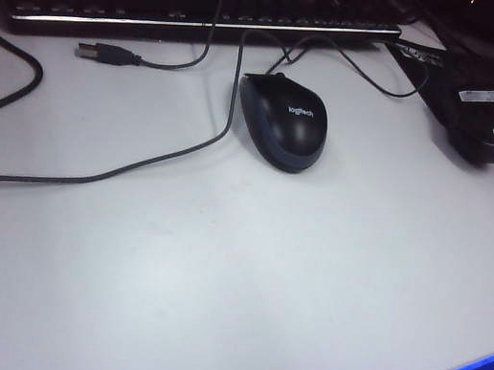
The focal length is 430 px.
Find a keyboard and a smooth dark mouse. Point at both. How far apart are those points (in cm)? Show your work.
Keyboard: at (162, 19), depth: about 36.6 cm
Smooth dark mouse: at (285, 115), depth: about 31.3 cm
Offset in the image plane: about 13.5 cm
Depth offset = 36.6 - 31.3 = 5.3 cm
Straight-line distance = sqrt(offset in the image plane^2 + depth offset^2) = sqrt(13.5^2 + 5.3^2) = 14.5 cm
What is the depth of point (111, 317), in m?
0.203
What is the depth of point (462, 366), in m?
0.255
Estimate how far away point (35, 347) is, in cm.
18.4
